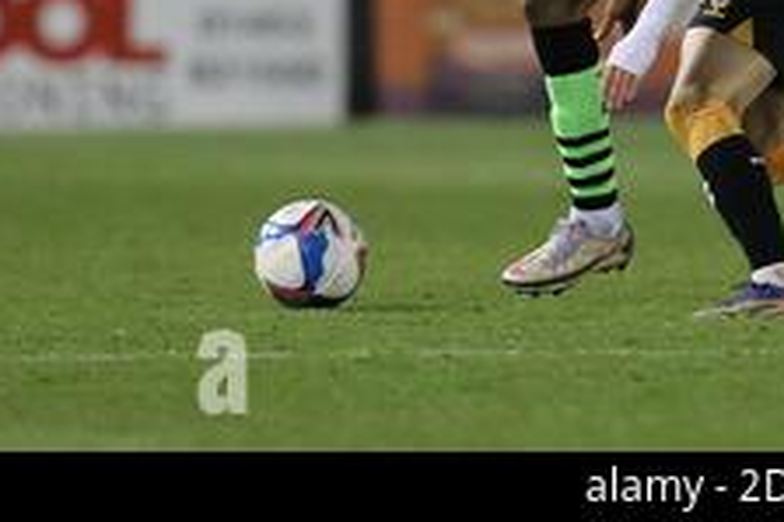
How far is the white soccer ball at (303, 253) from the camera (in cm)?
914.1
